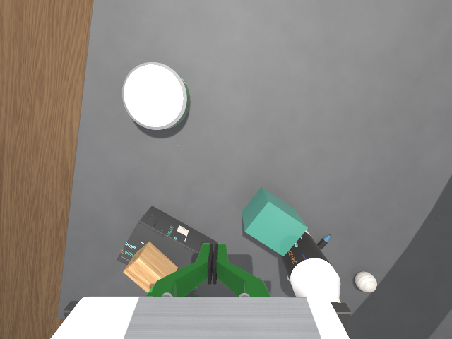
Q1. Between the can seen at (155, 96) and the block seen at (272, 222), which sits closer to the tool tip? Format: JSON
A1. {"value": "block"}

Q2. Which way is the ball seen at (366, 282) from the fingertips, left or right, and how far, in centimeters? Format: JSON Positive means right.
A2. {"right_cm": 23.5}

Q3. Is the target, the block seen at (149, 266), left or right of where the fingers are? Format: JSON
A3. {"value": "left"}

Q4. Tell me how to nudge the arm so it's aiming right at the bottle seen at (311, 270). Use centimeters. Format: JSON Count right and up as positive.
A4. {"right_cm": 11.0, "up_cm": -9.2}

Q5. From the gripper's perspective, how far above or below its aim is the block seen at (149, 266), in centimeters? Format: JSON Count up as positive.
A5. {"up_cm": -9.6}

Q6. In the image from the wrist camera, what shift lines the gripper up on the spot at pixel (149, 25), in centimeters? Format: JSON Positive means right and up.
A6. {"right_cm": -9.7, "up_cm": 20.3}

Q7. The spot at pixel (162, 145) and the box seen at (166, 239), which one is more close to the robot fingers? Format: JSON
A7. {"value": "box seen at (166, 239)"}

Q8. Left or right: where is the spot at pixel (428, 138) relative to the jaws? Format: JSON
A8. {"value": "right"}

